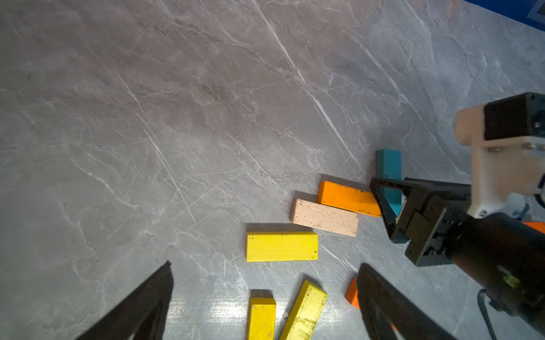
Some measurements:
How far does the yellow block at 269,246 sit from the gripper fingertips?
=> I'd put it at 13.3cm.
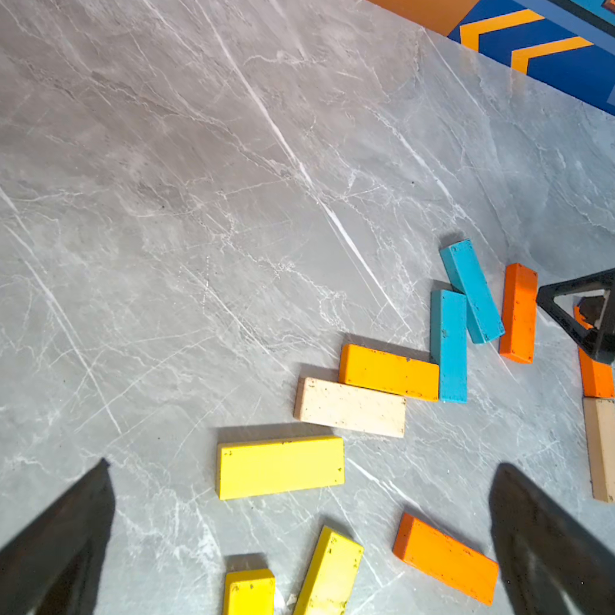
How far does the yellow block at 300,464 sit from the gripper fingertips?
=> I'd put it at 19.1cm.
